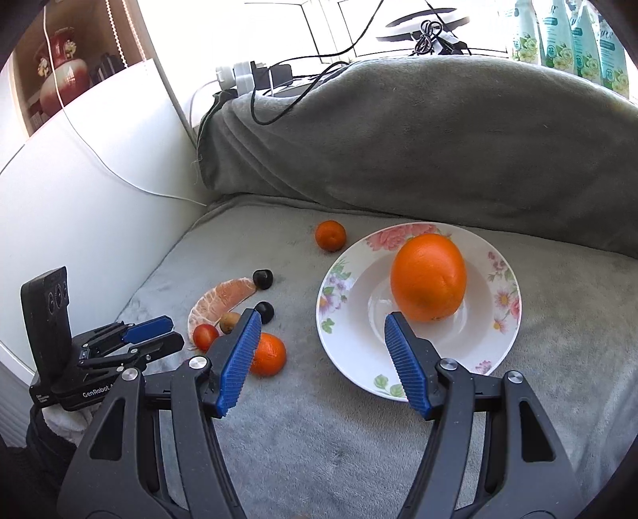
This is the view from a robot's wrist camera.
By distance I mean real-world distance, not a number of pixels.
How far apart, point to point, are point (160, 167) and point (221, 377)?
49.0 cm
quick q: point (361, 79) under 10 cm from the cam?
No
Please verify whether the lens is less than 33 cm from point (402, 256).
Yes
